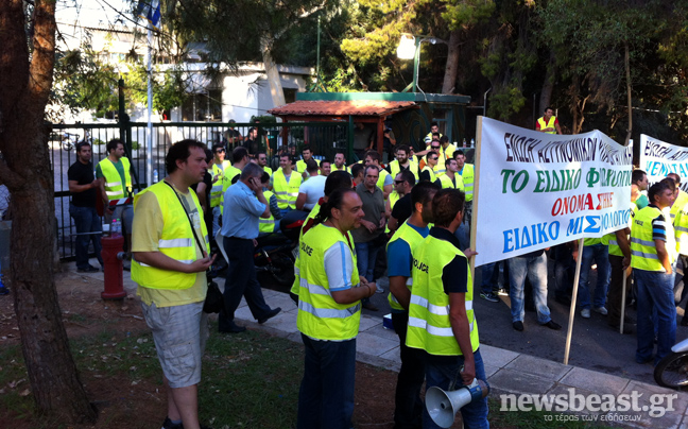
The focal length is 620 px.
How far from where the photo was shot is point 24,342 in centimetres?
435

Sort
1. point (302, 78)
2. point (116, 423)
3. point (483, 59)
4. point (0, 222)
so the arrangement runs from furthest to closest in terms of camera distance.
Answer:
point (302, 78)
point (483, 59)
point (0, 222)
point (116, 423)

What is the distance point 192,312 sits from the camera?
13.4 ft

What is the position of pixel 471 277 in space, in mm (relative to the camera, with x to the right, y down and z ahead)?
(820, 405, 3961)

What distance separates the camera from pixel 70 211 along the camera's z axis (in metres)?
9.41

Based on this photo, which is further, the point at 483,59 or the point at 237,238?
the point at 483,59

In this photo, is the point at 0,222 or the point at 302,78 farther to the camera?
the point at 302,78

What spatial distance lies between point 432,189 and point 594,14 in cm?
1544

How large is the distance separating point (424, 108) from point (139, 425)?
53.0 ft

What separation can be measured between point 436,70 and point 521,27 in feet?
20.4

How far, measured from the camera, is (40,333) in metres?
4.34

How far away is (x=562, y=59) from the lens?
21.2 metres

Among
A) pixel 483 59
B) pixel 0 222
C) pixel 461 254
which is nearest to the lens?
pixel 461 254

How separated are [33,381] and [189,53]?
3.31 m

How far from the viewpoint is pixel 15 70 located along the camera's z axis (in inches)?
174

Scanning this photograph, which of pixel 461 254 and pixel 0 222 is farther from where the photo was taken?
pixel 0 222

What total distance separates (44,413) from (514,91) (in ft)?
71.8

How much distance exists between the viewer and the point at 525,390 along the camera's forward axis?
5.53 meters

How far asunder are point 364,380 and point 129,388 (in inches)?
81.2

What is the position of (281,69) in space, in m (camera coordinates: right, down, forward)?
(-2.73, -6.37, 27.17)

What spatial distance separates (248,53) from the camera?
618 cm

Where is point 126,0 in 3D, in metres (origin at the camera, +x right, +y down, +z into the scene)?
(-1.88, -1.85, 5.35)

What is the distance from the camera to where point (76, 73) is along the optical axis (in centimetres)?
561
